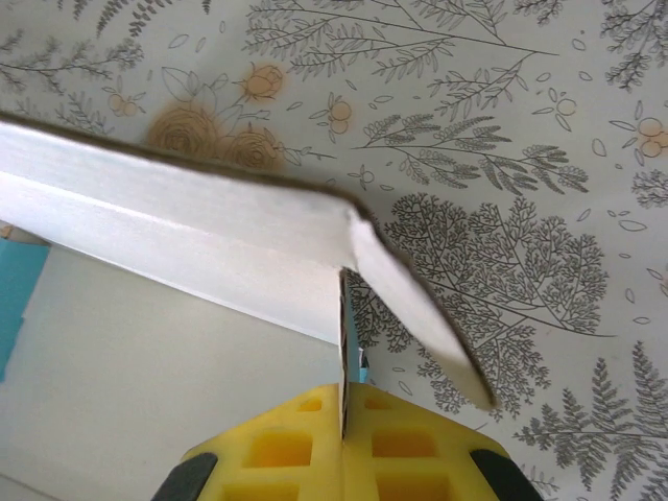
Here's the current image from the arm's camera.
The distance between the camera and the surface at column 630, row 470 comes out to 18.6 cm.
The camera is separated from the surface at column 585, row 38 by 18.8 cm.
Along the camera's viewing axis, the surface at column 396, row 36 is 20.3 cm out.
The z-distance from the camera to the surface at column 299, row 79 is 21.2 cm.
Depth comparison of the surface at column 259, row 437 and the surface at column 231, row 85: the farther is the surface at column 231, row 85.
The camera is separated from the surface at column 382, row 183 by 20.4 cm.
